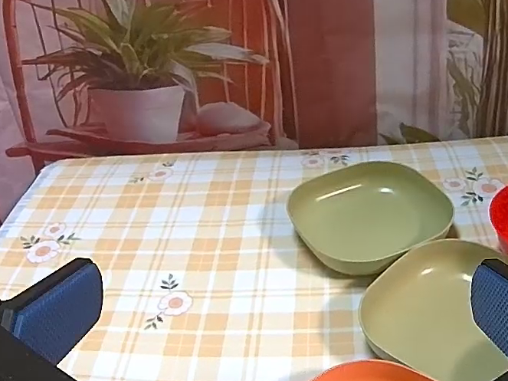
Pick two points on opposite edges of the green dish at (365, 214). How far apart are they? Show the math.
Actual size ≈ 14.4 cm
Opposite edges: (308, 245), (427, 179)
Size in the image = √((427 − 308)² + (245 − 179)²) = 136 px
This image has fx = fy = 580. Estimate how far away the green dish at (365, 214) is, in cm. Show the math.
Distance = focal length × actual size / size in the image = 580 × 14.4 / 136 = 61.4 cm
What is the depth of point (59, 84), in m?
0.814
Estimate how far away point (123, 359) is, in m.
0.446
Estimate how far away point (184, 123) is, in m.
0.825
